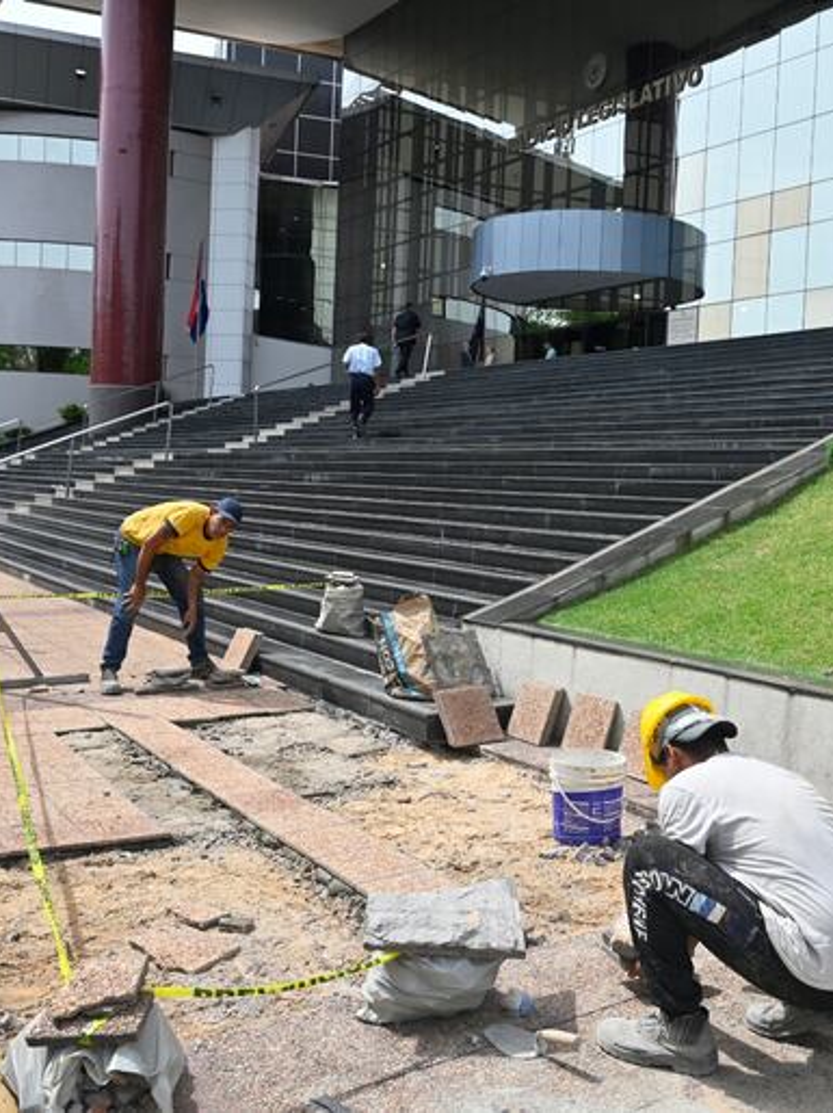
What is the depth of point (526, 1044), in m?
3.555
